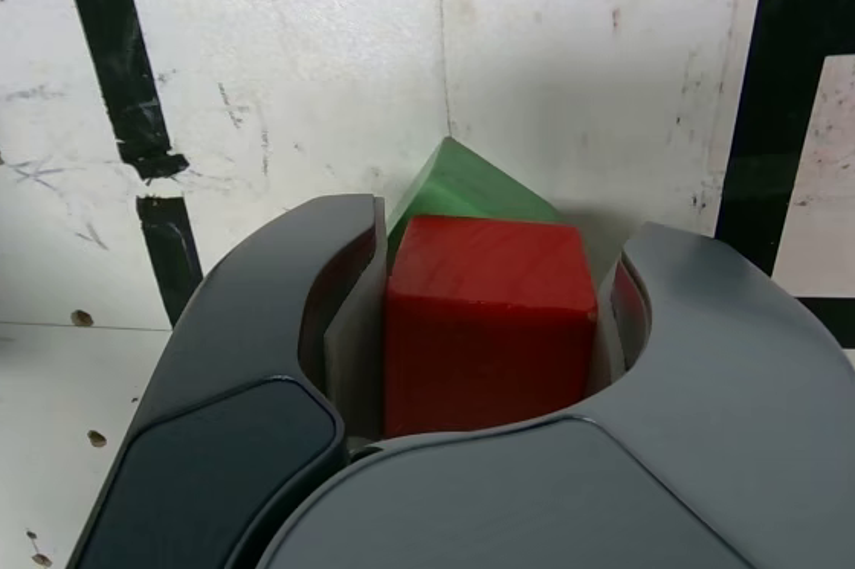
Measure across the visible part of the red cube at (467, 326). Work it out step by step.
Physical size ≈ 3.8 cm
Opposite edges: (385, 326), (594, 326)
Size in pixels = 594 - 385 = 209 px
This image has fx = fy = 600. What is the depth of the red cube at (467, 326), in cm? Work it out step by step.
Depth = focal length · physical size / size in pixels = 600 · 3.8 / 209 = 10.9 cm
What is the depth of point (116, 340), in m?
0.236
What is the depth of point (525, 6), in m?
0.154
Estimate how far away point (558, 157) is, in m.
0.171
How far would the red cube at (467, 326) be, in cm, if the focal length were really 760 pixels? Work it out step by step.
Depth = focal length · physical size / size in pixels = 760 · 3.8 / 209 = 13.8 cm
